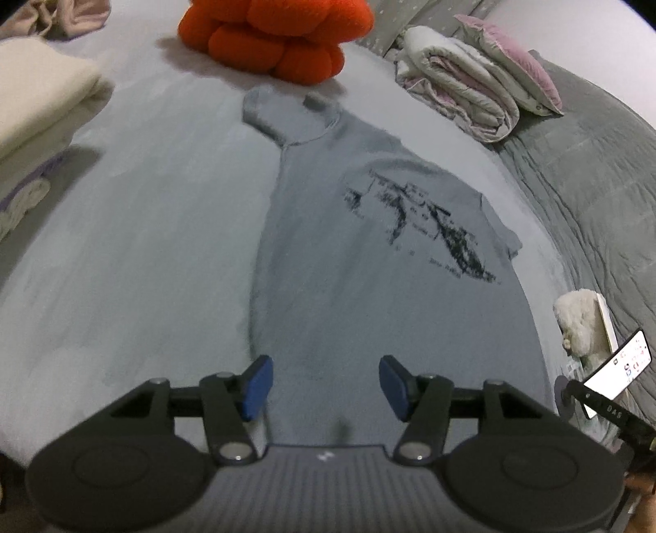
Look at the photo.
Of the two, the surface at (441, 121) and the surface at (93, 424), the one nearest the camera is the surface at (93, 424).
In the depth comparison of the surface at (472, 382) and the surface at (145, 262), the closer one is the surface at (145, 262).
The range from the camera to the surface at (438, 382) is 10cm.
